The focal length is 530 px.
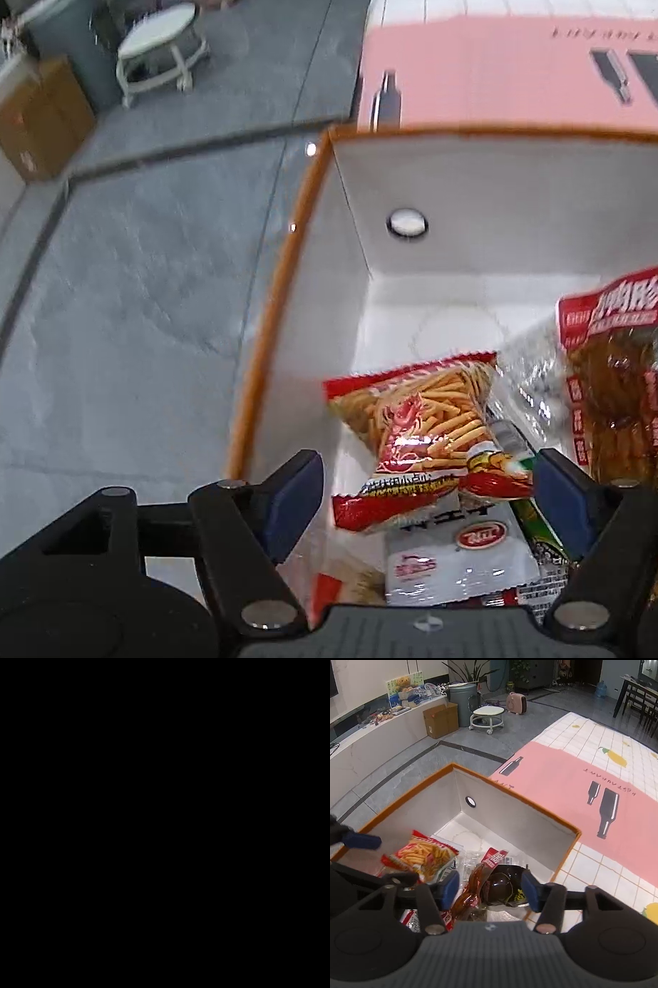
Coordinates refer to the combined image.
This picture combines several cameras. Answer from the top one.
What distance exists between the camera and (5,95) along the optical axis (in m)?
1.217

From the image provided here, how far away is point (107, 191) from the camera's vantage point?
1193 mm

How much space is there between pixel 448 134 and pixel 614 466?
170 mm

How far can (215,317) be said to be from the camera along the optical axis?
0.897 meters

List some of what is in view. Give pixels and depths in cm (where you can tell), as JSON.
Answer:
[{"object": "white packet", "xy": [461, 556], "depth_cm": 20.1}, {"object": "red label", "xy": [613, 305], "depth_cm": 20.8}, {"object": "red Mimi shrimp-stick bag", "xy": [426, 428]}, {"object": "orange-rimmed white box", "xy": [311, 257], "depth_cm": 23.2}]

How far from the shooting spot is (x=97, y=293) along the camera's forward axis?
3.314 ft

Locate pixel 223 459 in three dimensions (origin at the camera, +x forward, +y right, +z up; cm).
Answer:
(75.8, -15.9, -18.8)

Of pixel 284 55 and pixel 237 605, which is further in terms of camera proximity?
pixel 284 55

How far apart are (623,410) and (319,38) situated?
144.6cm

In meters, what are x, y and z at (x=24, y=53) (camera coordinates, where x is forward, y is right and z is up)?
(1.247, -0.955, 0.800)

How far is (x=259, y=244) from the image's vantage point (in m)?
0.961

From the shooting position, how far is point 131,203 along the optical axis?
3.733ft

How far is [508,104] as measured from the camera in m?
0.407

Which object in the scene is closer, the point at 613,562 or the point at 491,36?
the point at 613,562

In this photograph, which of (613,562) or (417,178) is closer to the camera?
(613,562)

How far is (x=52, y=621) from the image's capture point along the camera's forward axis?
0.182 ft

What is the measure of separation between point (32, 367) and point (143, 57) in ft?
2.978

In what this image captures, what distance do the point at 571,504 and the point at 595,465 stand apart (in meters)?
0.129
